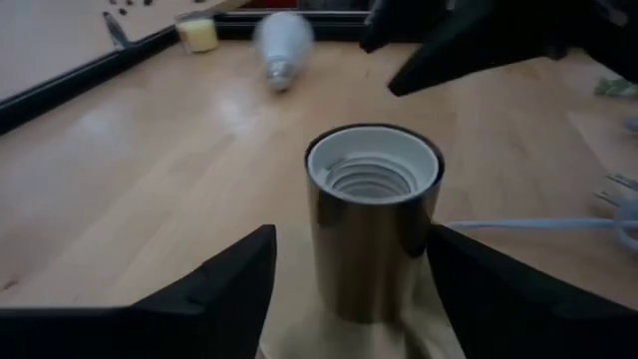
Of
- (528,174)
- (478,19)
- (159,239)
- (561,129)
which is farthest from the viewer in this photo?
(561,129)

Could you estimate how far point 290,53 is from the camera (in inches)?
12.74

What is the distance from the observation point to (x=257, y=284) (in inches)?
3.26

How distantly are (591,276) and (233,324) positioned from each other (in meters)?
0.17

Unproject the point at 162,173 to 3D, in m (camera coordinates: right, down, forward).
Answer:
(-0.112, -0.006, 0.227)

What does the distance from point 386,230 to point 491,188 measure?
13.6 cm

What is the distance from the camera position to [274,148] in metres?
0.24

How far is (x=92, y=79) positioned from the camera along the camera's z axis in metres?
0.36

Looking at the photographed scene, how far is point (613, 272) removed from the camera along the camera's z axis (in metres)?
0.15

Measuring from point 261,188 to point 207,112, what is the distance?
0.429 feet

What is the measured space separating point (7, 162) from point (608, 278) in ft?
1.29

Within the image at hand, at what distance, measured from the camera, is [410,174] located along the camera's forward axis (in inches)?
3.89

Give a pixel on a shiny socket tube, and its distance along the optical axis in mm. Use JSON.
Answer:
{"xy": [374, 229], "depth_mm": 94}

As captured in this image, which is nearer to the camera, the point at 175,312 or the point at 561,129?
the point at 175,312

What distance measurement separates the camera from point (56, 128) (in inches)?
11.31

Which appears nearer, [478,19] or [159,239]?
[478,19]

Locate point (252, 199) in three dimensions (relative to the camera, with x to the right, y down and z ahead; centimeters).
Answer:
(-4.3, 1.1, 20.1)

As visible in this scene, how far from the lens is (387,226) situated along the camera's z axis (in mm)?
93
